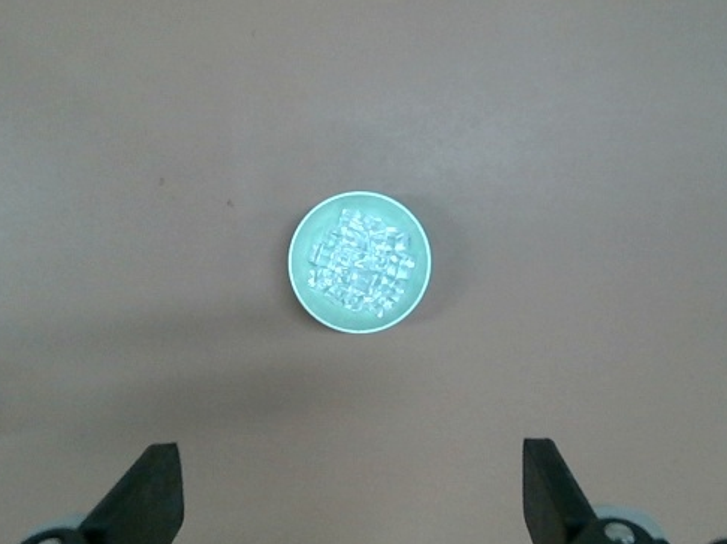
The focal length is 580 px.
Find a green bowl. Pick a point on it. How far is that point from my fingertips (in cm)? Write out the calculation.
Where the fingertips would meet: at (352, 450), depth ≈ 16.4 cm
Green bowl: at (319, 221), depth ≈ 56.3 cm
Ahead = object depth - fingertip depth = 56.3 - 16.4 = 39.9 cm
Right of the fingertips ≈ -5.8 cm
Down from the fingertips ≈ -7.7 cm
Distance = √(ahead² + right² + down²) = √(39.9² + (-5.8)² + (-7.7)²) = 41.0 cm
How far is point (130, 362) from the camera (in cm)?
59.0
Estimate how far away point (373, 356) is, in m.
0.60
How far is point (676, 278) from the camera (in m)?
0.62
